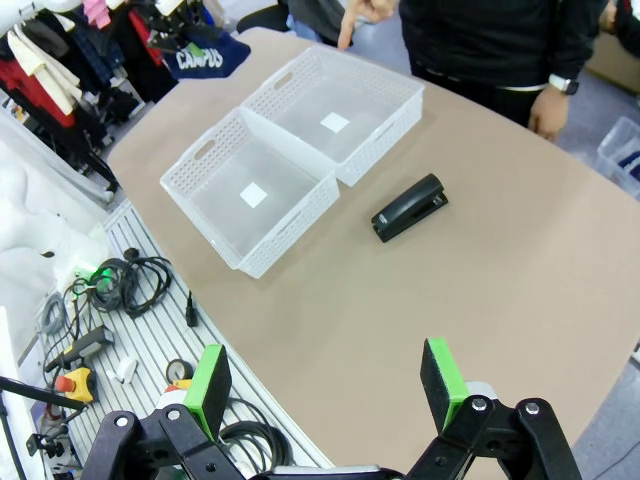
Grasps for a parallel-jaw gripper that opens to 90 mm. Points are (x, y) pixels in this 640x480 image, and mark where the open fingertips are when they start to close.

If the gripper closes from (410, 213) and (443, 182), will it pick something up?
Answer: No

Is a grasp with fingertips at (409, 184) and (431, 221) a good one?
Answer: Yes

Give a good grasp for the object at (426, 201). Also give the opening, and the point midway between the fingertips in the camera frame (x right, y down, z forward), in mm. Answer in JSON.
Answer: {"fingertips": [[395, 194], [422, 228]], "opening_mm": 72, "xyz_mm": [129, -53, 520]}

